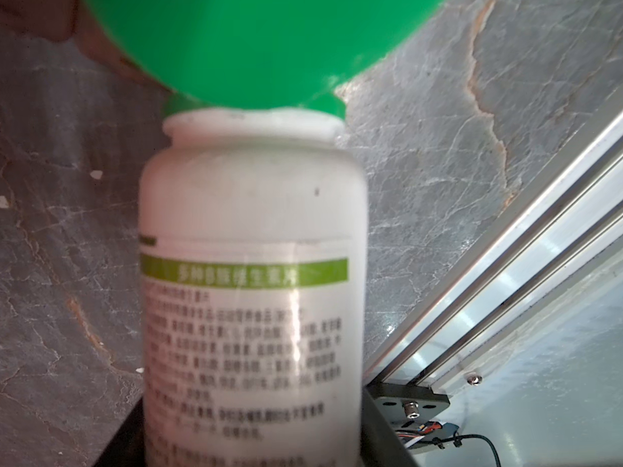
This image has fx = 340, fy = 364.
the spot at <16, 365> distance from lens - 20 cm
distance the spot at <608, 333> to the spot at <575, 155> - 16 cm
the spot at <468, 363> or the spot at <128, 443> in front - the spot at <128, 443>
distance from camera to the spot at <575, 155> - 15 cm
